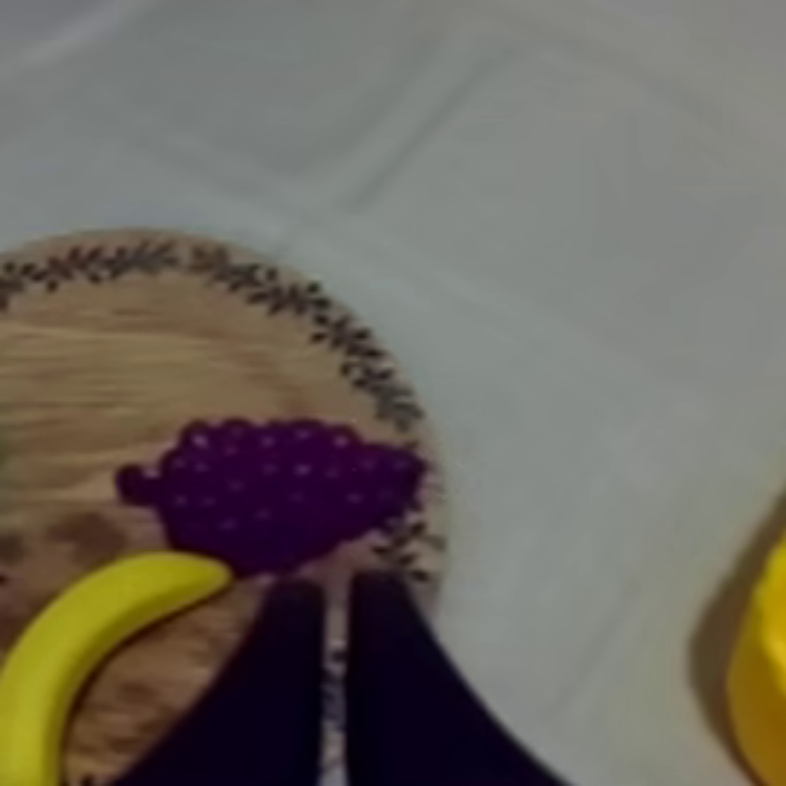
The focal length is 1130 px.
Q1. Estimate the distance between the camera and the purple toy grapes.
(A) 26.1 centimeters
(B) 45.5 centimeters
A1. (B) 45.5 centimeters

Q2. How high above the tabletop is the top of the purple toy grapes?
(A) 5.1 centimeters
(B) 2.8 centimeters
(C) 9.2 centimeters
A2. (A) 5.1 centimeters

